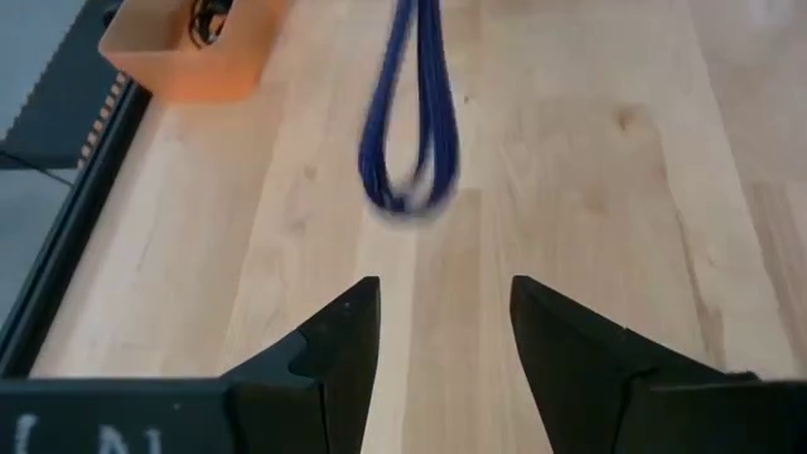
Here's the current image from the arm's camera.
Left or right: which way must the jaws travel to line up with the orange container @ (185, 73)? Left for the orange container @ (185, 73).
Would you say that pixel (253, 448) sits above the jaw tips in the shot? No.
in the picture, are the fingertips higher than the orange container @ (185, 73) No.
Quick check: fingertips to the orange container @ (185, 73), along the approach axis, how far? 0.306 m more.
